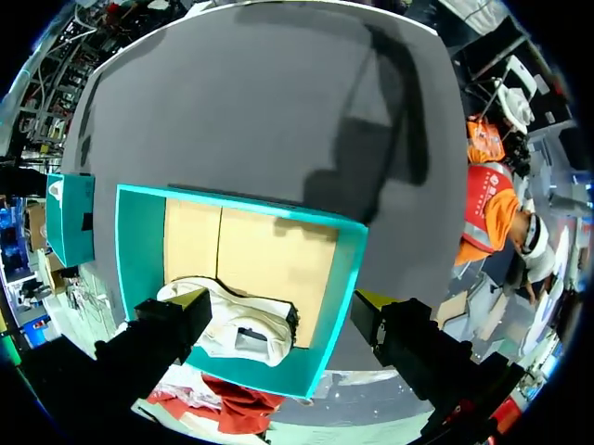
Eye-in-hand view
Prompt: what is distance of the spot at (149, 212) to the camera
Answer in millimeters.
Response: 321 millimeters

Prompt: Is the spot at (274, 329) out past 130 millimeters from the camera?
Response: yes

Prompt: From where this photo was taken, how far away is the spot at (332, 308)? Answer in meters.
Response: 0.253 meters

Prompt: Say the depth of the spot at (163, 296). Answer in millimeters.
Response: 311 millimeters

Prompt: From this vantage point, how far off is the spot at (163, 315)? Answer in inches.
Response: 2.5 inches

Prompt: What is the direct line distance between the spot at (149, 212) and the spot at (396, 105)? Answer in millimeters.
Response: 542 millimeters

